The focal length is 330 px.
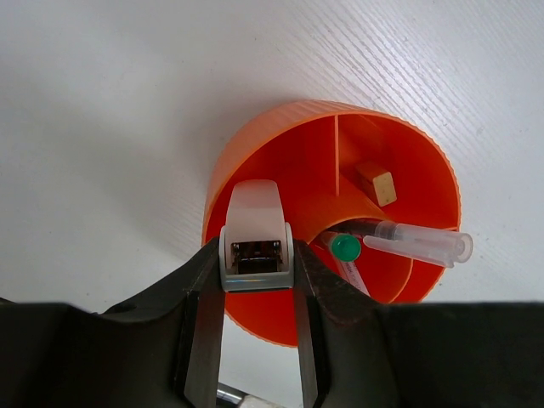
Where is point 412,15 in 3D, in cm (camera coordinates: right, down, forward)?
(9.6, -13.5, 22.9)

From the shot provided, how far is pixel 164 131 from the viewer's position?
234 mm

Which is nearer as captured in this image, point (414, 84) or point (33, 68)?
point (33, 68)

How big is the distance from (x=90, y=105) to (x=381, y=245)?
8.01 inches

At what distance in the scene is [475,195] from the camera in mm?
296

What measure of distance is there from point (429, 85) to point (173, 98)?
0.189m

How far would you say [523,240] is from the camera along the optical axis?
1.071ft

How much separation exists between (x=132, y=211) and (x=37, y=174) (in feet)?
0.220

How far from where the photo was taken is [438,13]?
231 millimetres

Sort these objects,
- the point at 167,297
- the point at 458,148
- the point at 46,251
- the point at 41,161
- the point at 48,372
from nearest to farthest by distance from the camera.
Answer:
the point at 48,372 → the point at 167,297 → the point at 41,161 → the point at 46,251 → the point at 458,148

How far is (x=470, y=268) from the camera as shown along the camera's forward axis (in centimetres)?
33.0

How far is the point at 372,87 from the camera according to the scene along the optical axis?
24.5 centimetres

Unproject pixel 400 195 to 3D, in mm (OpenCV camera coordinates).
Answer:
(81, -8, 214)

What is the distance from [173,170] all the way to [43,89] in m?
0.095

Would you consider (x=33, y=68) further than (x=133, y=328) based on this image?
Yes

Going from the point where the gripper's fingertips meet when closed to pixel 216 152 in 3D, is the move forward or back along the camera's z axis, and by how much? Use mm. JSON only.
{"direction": "forward", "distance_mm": 96}

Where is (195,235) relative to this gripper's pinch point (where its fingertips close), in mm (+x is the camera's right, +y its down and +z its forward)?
(-58, 6, 120)

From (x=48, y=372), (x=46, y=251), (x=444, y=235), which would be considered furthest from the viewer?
(x=46, y=251)

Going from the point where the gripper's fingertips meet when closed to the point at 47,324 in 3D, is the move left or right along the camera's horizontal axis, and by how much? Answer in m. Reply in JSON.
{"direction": "left", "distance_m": 0.017}

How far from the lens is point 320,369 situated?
3.0 cm

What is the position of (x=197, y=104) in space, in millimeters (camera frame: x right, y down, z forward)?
(-53, -72, 230)

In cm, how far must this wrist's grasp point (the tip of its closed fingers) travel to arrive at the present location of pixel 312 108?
7.8

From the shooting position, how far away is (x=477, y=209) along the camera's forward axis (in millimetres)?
303

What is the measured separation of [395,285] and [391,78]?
155 mm

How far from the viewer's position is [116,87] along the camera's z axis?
21.8 centimetres

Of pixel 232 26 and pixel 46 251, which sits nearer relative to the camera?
pixel 232 26

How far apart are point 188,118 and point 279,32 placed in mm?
85
